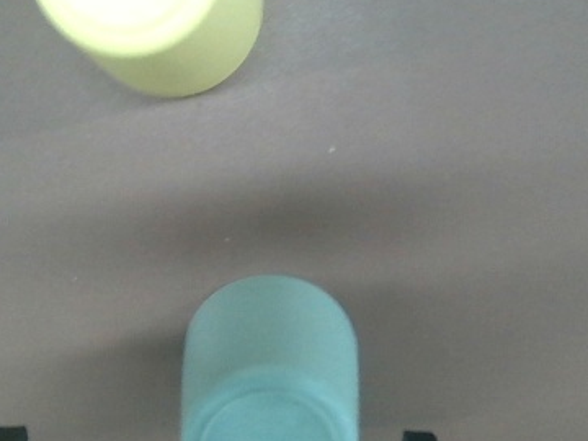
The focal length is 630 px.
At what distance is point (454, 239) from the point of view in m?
0.272

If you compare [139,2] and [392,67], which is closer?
[139,2]

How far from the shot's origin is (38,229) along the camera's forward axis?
0.266 metres

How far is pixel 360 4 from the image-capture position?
0.256m

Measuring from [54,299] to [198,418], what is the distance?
0.108 meters

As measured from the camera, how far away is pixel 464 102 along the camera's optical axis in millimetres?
263

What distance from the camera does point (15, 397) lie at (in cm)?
27.8

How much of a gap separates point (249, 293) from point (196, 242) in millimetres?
33

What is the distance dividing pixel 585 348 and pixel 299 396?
153 mm

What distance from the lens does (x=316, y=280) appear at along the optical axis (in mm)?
273

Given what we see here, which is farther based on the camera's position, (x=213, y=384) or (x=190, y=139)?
(x=190, y=139)

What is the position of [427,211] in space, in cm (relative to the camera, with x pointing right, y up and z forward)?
(5.6, 0.4, 27.0)

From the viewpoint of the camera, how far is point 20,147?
261 millimetres

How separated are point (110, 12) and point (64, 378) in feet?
0.567

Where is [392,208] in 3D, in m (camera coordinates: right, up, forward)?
(0.041, 0.005, 0.269)

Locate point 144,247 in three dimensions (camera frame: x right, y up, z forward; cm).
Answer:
(-6.4, -1.2, 26.9)

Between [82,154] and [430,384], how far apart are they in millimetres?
181

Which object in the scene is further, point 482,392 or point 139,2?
point 482,392

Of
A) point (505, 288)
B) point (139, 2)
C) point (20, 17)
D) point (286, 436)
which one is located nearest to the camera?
point (139, 2)

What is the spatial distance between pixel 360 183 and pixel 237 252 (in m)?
0.059

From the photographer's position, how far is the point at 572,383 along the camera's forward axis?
284 mm

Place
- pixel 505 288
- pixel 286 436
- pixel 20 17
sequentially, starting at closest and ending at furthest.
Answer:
pixel 286 436
pixel 20 17
pixel 505 288

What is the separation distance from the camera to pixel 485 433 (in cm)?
28.7
